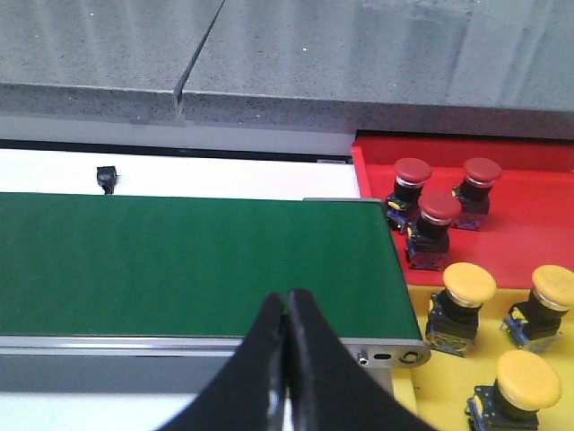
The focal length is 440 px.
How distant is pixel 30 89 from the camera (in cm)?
52.4

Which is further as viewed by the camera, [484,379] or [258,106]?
[258,106]

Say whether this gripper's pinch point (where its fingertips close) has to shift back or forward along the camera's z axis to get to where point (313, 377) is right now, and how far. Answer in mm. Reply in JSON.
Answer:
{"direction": "back", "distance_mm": 42}

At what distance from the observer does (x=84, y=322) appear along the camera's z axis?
301 millimetres

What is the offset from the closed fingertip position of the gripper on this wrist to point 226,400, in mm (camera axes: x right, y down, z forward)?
(-12, -2, -49)

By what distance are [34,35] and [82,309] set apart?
0.51 m

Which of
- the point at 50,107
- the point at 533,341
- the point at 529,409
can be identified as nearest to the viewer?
the point at 529,409

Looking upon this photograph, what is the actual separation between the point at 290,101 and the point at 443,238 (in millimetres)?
239

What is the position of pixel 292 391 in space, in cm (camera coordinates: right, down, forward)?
(0.2, 3.9, 9.2)

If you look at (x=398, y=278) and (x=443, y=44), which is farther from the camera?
(x=443, y=44)

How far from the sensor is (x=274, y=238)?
1.225ft

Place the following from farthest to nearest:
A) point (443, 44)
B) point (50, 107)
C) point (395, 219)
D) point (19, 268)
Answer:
point (443, 44)
point (50, 107)
point (395, 219)
point (19, 268)

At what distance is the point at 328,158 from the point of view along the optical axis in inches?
23.64

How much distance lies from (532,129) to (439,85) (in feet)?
0.41

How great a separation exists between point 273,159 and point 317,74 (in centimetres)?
12.6

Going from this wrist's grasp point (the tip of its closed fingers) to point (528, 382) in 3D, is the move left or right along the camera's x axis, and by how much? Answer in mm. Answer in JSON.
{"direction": "right", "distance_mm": 145}

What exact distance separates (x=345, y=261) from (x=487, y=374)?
145mm

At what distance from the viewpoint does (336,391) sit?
70 mm

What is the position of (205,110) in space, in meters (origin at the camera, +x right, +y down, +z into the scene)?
(-0.096, -0.115, 0.539)

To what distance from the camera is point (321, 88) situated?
0.55 meters

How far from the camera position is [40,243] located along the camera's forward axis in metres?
0.36

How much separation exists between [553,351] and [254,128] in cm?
39.4

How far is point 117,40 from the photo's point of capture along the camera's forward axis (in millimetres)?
643

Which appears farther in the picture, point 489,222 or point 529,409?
point 489,222

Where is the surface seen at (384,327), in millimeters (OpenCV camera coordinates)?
(70, 85, 308)

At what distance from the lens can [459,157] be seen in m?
0.58

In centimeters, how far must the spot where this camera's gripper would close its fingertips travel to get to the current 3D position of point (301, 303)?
1.6
